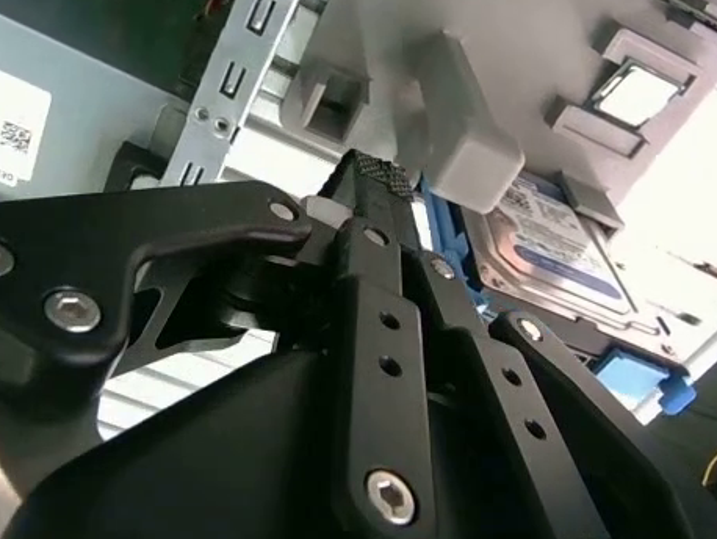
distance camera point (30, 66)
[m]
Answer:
0.193 meters.
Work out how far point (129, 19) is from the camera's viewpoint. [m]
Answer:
0.226 meters.
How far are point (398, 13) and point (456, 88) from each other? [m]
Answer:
0.081 meters.
